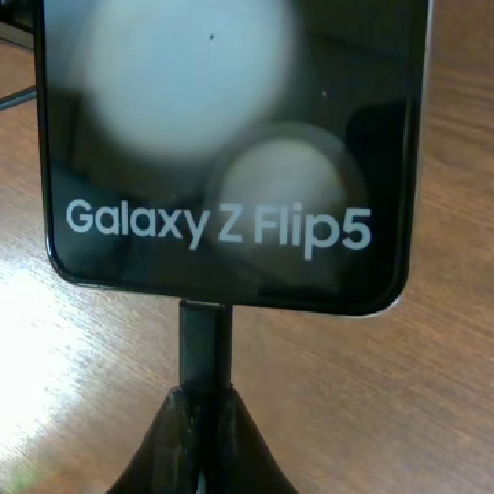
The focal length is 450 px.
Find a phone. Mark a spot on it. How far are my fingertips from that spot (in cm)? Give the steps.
Where the fingertips would meet: pixel (209, 409), depth ≈ 9.5 cm
Phone: pixel (231, 107), depth ≈ 7.3 cm
Forward = object depth − fingertip depth = 7.3 − 9.5 = -2.2 cm
Right of the fingertips ≈ 0.4 cm
Down from the fingertips ≈ -5.7 cm
Straight-line distance = √(forward² + right² + down²) = √((-2.2)² + 0.4² + (-5.7)²) = 6.1 cm
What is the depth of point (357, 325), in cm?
21.6
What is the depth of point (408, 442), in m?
0.205
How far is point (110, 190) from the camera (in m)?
0.080
